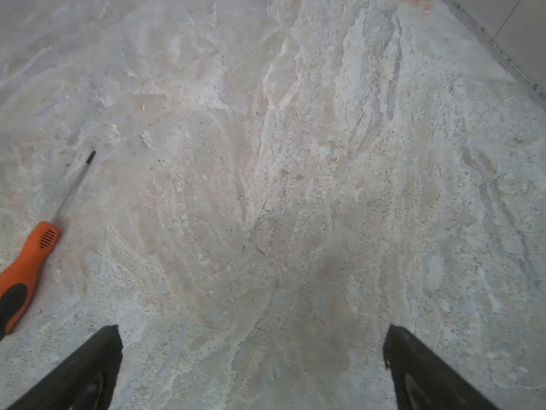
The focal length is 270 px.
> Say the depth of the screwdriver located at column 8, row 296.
187 millimetres
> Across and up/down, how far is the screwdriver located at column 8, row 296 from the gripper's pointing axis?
169 millimetres left, then 61 millimetres down
